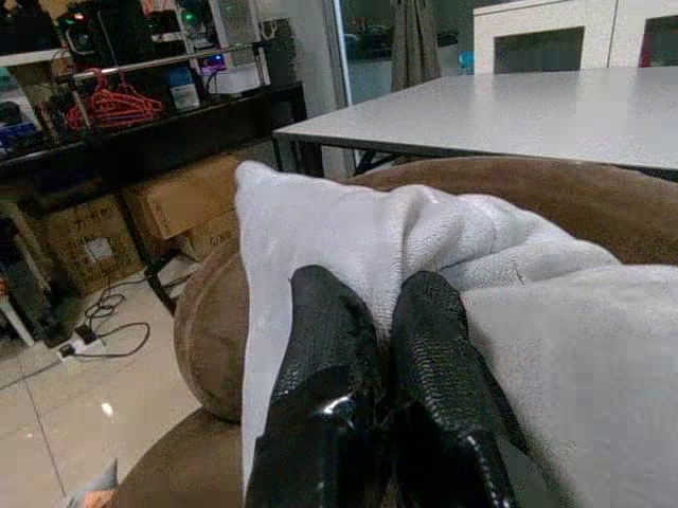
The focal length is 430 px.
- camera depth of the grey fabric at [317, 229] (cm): 11.7
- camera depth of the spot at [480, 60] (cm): 117.7
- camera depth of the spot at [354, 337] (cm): 6.8
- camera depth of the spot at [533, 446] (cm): 7.0
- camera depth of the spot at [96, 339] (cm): 150.3
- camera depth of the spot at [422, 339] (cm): 6.8
